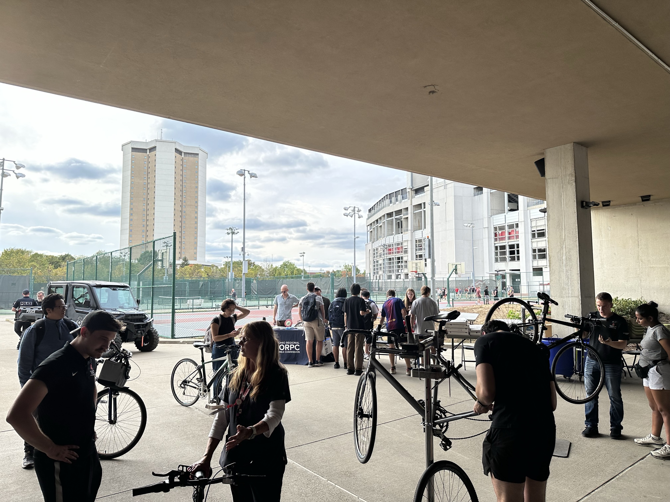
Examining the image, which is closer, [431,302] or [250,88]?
[250,88]

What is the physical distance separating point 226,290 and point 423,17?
95.9 feet

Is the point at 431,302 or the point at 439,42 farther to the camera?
the point at 431,302

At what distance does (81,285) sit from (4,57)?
32.3 ft

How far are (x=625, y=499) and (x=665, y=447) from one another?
1.52m

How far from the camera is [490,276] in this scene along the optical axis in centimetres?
7400

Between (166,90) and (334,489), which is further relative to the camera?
(166,90)

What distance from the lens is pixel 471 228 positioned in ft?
255

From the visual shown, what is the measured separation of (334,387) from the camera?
8.98m

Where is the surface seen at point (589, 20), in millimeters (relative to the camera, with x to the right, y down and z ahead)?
(3108, -2813, 5473)

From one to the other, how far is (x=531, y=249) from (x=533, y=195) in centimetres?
5444

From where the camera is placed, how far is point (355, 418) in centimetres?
486

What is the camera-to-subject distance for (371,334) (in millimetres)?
4520

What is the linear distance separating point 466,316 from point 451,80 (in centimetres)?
975

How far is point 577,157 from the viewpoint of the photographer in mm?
10102

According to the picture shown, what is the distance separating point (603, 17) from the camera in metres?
5.39

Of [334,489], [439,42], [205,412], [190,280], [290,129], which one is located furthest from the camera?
[190,280]

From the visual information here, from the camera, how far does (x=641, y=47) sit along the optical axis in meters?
6.10

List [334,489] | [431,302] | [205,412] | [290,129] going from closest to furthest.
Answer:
[334,489] → [205,412] → [290,129] → [431,302]

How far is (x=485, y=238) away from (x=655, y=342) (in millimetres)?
76083

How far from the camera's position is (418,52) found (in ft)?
20.3

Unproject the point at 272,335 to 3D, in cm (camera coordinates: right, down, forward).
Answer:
(-44, 59, 311)

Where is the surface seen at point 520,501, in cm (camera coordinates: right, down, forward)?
(120, 162, 289)
